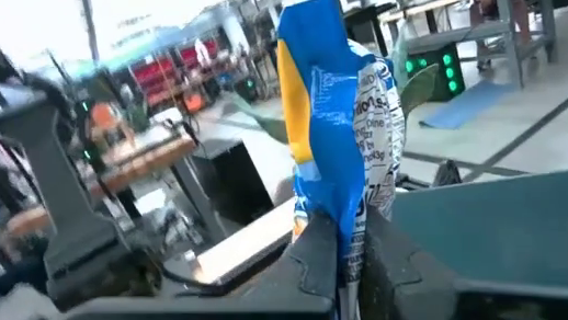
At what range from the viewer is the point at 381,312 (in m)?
0.065

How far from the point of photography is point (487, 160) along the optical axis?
2042mm

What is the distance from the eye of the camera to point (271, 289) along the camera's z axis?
0.197 feet

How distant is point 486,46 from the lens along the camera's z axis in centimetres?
299.0

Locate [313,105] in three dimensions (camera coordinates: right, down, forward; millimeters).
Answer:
(7, -13, 88)

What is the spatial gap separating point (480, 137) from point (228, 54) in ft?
10.687

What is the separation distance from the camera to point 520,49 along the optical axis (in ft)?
9.344

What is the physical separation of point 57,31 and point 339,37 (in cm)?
454.0

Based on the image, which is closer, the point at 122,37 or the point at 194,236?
the point at 194,236

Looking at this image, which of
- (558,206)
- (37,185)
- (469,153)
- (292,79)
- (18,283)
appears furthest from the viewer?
(469,153)

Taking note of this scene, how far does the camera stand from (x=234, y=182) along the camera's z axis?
7.950 feet

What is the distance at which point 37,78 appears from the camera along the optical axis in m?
0.477

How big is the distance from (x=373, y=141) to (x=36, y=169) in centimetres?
45.6

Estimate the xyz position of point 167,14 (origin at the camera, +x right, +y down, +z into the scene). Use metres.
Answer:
(-1.366, -1.706, 4.278)

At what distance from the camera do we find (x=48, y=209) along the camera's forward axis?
0.392m

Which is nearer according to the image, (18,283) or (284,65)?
(284,65)

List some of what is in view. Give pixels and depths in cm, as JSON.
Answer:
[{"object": "blue-white packet", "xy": [337, 115], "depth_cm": 8.6}, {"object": "teal bin wall", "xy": [545, 224], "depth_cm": 24.3}]

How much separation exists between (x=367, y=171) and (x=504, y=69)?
12.031 ft
